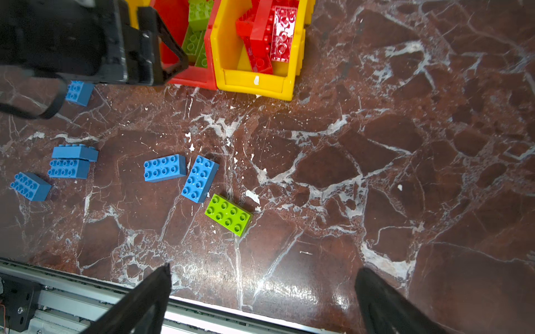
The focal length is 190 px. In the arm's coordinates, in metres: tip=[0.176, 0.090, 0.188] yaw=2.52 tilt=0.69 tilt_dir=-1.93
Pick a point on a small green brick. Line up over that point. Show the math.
Small green brick: pixel (229, 215)
Spot straight below the gripper: (286, 231)
Offset right in the image ~ -0.078 m
Offset up in the image ~ 0.023 m
Image right, in the arm's axes = (cos(yaw), sin(yaw)) = (cos(2.52), sin(2.52)) = (-0.813, 0.582)
Image up, in the arm's axes = (-sin(yaw), cos(yaw)) = (-0.582, -0.813)
Move = offset right * image right + offset up * image up = -0.078 * (-0.813, 0.582) + 0.023 * (-0.582, -0.813) = (0.050, -0.064) m
Target = tip + move = (0.176, 0.090) + (0.050, -0.064) = (0.226, 0.026) m
Length of the move = sqrt(0.050**2 + (-0.064)**2) = 0.081 m
Lined up already (within 0.02 m)? 0.081 >= 0.02, so no
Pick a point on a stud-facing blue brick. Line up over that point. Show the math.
Stud-facing blue brick: pixel (65, 168)
Spot straight below the gripper: (286, 231)
Offset right in the image ~ -0.397 m
Offset up in the image ~ 0.102 m
Image right, in the arm's axes = (cos(yaw), sin(yaw)) = (cos(2.52), sin(2.52)) = (-0.813, 0.582)
Image up, in the arm's axes = (-sin(yaw), cos(yaw)) = (-0.582, -0.813)
Move = offset right * image right + offset up * image up = -0.397 * (-0.813, 0.582) + 0.102 * (-0.582, -0.813) = (0.263, -0.314) m
Target = tip + move = (0.176, 0.090) + (0.263, -0.314) = (0.439, -0.224) m
Length of the move = sqrt(0.263**2 + (-0.314)**2) = 0.410 m
Lined up already (within 0.02 m)? 0.410 >= 0.02, so no
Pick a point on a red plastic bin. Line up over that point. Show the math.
Red plastic bin: pixel (201, 80)
Spot straight below the gripper: (286, 231)
Offset right in the image ~ -0.123 m
Offset up in the image ~ 0.220 m
Image right, in the arm's axes = (cos(yaw), sin(yaw)) = (cos(2.52), sin(2.52)) = (-0.813, 0.582)
Image up, in the arm's axes = (-sin(yaw), cos(yaw)) = (-0.582, -0.813)
Move = offset right * image right + offset up * image up = -0.123 * (-0.813, 0.582) + 0.220 * (-0.582, -0.813) = (-0.028, -0.250) m
Target = tip + move = (0.176, 0.090) + (-0.028, -0.250) = (0.148, -0.160) m
Length of the move = sqrt((-0.028)**2 + (-0.250)**2) = 0.252 m
Lined up already (within 0.02 m)? 0.252 >= 0.02, so no
